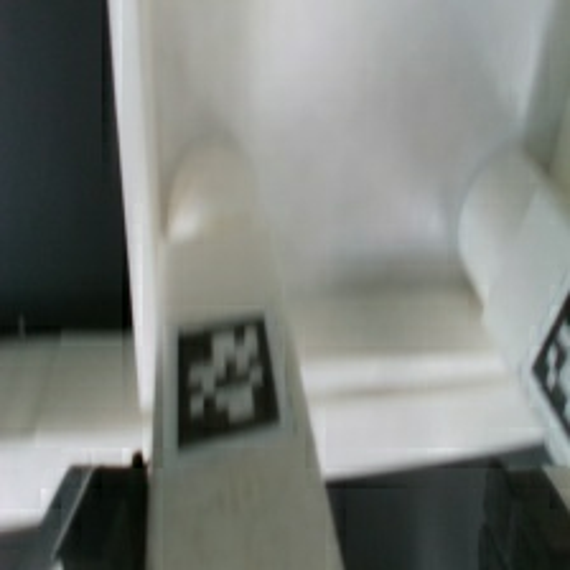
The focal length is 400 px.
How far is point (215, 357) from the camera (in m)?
0.091
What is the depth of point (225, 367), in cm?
9.0
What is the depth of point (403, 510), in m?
0.229
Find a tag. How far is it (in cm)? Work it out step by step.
Position in the image: (230, 372)
Edges: (176, 387), (270, 373)
Size in pixels = √((270 - 176)² + (387 - 373)²) = 95 px
Physical size ≈ 2.0 cm
Depth = focal length × physical size / size in pixels = 400 × 2.0 / 95 = 8.4 cm
